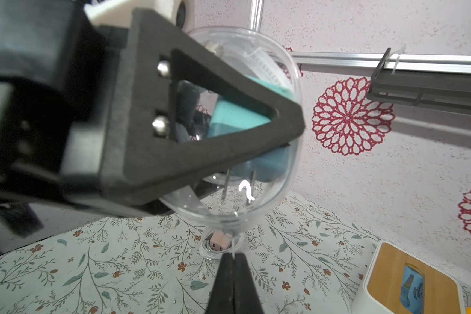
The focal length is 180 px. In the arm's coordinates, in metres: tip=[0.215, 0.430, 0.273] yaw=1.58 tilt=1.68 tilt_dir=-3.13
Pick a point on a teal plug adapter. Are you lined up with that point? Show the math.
Teal plug adapter: pixel (237, 121)
Spot straight below the gripper: (234, 265)
Offset right in the picture ≈ -0.003 m
Offset up in the picture ≈ 0.009 m
Picture right, in the arm's axes = (cos(yaw), sin(yaw)) = (cos(1.58), sin(1.58)) = (-0.009, 1.000)
Picture up, in the arm's axes = (-sin(yaw), cos(yaw)) = (-1.000, -0.009)
Move = offset right · picture right + offset up · picture up = -0.003 · (-0.009, 1.000) + 0.009 · (-1.000, -0.009) = (-0.009, -0.003) m
Goal = tip + move = (0.215, 0.430) + (-0.009, -0.003) = (0.206, 0.427) m
Distance to move = √((-0.009)² + (-0.003)²) = 0.009 m
Lined up (within 0.02 m)? 0.009 < 0.02, so yes
